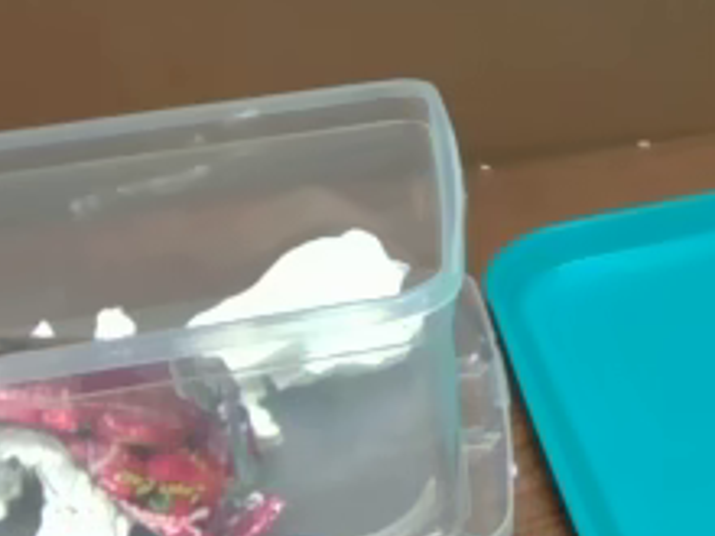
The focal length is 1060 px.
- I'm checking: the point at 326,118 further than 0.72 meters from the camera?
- No.
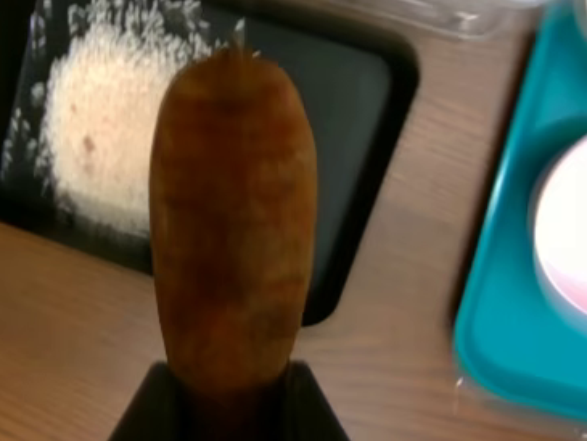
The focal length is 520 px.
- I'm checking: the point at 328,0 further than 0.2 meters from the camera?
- Yes.
